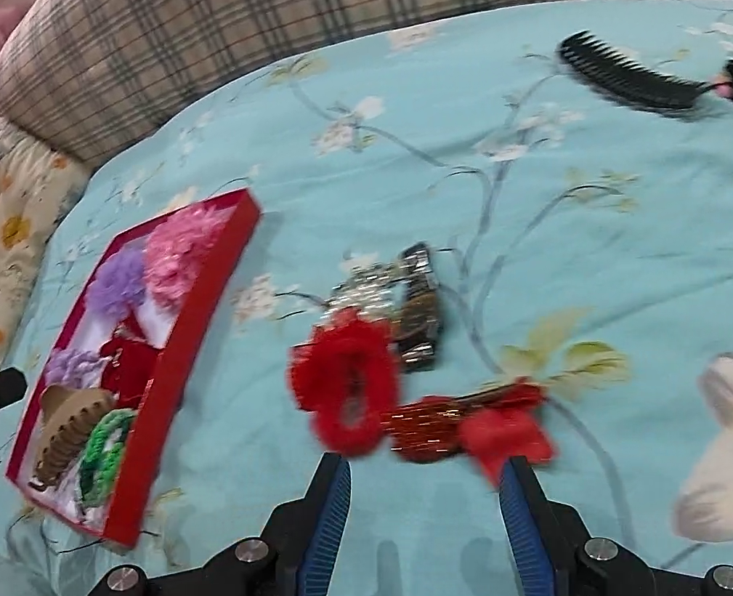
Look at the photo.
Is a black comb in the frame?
yes
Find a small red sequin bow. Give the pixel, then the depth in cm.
(470, 422), 15.4cm
